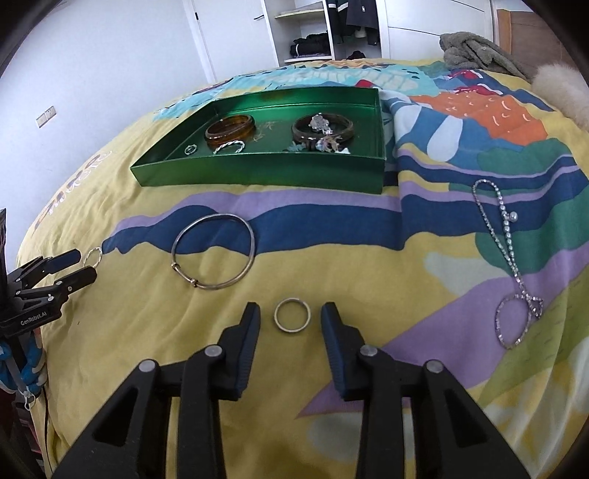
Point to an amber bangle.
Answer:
(230, 129)

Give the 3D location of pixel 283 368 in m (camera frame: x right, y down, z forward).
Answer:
(-0.004, 0.061, 0.104)

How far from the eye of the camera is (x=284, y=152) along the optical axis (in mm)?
164

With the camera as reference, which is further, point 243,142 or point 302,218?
point 243,142

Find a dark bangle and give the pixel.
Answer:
(323, 129)

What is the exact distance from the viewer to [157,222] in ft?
0.627

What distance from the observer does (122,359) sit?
118 millimetres

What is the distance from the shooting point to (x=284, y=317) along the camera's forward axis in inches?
4.85

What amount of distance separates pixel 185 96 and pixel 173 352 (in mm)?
1094

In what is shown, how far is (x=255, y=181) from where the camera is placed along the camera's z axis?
0.646 ft

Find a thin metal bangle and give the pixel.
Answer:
(213,252)

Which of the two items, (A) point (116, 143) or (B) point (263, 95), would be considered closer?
(B) point (263, 95)

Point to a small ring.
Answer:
[292,314]

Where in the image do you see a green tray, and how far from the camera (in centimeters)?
(257, 171), 18.7 centimeters

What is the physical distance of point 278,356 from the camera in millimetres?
109

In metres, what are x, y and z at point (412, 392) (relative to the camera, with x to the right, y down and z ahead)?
(0.044, 0.053, 0.061)

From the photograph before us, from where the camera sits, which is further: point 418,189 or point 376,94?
point 376,94

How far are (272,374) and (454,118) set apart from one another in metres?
0.301

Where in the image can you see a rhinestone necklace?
(511,258)

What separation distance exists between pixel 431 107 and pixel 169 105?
945mm

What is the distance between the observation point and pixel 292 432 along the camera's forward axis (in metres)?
0.081

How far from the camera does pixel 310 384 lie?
0.314 ft

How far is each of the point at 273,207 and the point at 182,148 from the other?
229mm
